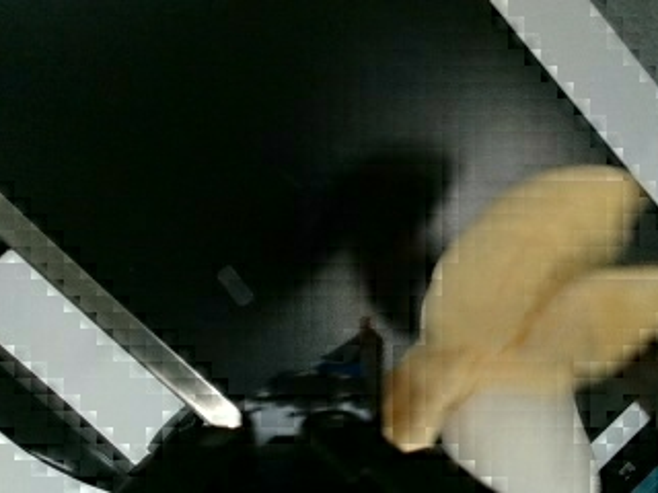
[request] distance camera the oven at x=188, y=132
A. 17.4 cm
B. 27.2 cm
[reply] B.
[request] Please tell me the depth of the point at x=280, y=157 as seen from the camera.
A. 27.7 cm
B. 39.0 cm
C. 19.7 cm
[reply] A.
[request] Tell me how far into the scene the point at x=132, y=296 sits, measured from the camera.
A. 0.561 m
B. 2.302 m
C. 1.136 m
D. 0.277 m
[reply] D.
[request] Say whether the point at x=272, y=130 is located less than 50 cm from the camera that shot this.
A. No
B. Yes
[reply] B.
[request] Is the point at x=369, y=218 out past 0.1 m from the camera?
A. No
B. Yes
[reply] B.
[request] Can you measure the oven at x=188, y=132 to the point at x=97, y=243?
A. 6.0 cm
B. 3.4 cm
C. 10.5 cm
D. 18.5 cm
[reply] A.
